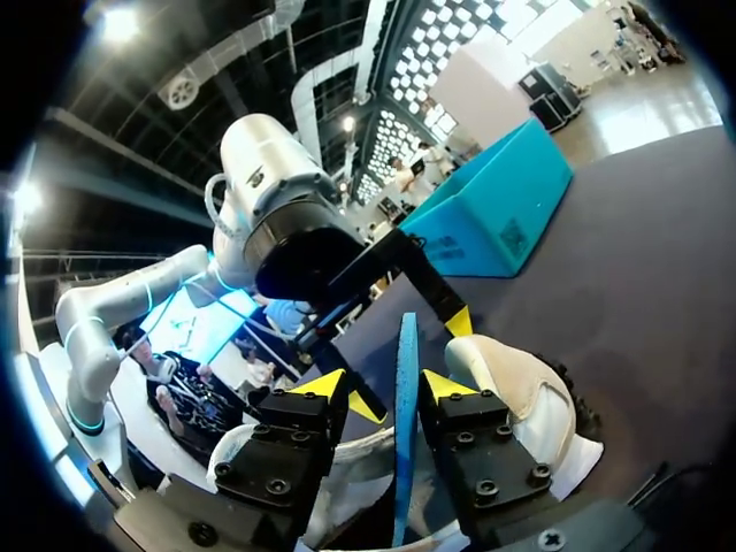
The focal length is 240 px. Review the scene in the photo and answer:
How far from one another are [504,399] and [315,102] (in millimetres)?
7282

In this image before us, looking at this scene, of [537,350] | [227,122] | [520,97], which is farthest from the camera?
[227,122]

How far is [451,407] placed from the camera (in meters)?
0.076

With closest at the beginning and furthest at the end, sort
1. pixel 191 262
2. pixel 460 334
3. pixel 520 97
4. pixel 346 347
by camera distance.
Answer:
pixel 460 334 → pixel 191 262 → pixel 346 347 → pixel 520 97

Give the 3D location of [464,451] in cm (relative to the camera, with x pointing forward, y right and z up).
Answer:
(5.9, 2.5, -5.3)

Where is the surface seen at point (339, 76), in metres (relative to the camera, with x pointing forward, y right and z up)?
(4.642, -1.190, 5.515)

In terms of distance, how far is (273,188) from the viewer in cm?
18.0

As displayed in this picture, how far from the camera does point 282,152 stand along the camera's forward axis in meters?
0.197

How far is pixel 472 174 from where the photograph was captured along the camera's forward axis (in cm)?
59.1

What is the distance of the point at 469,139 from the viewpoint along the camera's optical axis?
526.8cm

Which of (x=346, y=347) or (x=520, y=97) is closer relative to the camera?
(x=346, y=347)

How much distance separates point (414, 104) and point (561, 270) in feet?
24.704

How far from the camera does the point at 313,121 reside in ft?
18.065

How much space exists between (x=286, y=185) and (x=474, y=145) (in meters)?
6.683

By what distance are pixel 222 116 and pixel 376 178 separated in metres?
5.224

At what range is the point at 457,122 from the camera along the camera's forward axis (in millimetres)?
5077

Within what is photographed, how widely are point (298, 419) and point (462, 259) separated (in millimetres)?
371

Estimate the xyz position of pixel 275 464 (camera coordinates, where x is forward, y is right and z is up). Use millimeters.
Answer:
(52, -33, -55)

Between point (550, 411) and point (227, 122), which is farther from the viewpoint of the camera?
point (227, 122)

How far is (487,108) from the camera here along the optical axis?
4.126 m

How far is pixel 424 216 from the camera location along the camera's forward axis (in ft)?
1.244

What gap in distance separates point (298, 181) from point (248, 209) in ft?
0.173

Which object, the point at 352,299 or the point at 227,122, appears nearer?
the point at 352,299
